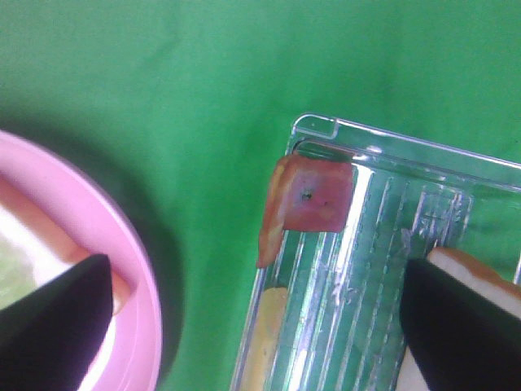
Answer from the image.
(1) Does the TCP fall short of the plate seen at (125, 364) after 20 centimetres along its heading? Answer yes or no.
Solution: No.
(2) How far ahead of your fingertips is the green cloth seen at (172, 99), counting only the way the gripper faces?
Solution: 4.5 inches.
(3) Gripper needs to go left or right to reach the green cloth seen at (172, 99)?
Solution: Left.
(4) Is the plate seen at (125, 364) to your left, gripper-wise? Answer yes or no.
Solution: Yes.
